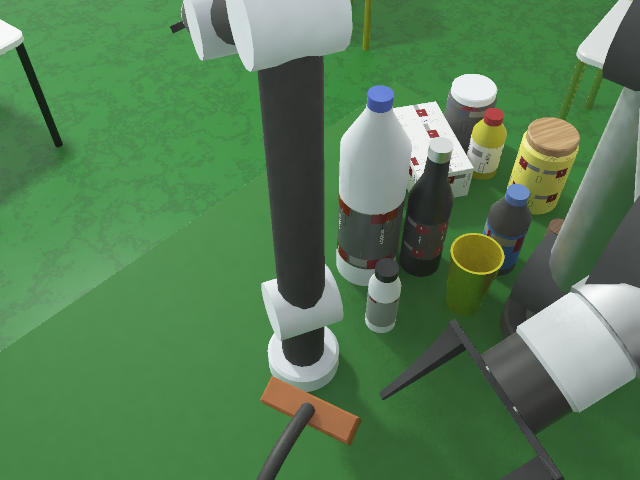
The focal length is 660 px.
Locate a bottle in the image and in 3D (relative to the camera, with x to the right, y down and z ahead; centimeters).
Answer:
(371,187), at (6.3, -6.4, 80.4)

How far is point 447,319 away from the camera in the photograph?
923 mm

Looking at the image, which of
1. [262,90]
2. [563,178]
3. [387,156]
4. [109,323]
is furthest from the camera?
[563,178]

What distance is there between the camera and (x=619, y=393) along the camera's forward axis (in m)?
0.85

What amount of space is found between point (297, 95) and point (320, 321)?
0.31 meters

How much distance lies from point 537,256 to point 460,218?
0.813 ft

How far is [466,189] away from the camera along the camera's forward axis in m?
1.06

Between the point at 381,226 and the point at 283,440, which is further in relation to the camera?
the point at 381,226

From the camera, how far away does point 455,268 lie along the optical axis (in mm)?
855

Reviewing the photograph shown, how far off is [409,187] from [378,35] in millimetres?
1993

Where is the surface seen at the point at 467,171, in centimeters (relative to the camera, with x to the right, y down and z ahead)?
(23.0, -10.7, 103.2)

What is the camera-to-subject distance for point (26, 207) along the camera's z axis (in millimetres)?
2232

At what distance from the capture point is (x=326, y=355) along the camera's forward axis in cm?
84.7

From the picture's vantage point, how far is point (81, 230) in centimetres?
216.7

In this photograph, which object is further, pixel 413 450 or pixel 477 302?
pixel 477 302

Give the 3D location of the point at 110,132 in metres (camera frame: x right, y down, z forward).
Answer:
(-0.785, -0.403, 2.477)

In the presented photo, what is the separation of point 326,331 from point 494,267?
23.9 centimetres

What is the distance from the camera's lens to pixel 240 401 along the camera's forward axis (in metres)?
0.84
